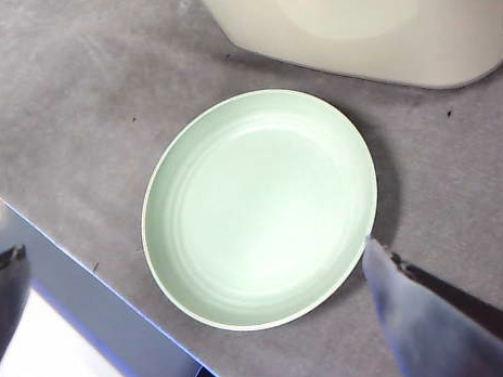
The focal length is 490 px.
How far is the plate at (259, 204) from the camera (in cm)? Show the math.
Physical span ≈ 19.5 cm
Edges: (203, 322), (315, 97)
Span in pixels = √((315 − 203)² + (322 − 97)²) = 251 px
Depth = focal length × physical span ÷ span in pixels = 490 × 19.5 ÷ 251 = 38.1 cm
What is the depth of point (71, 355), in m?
0.44
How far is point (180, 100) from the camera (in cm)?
49.6
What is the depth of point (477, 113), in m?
0.35
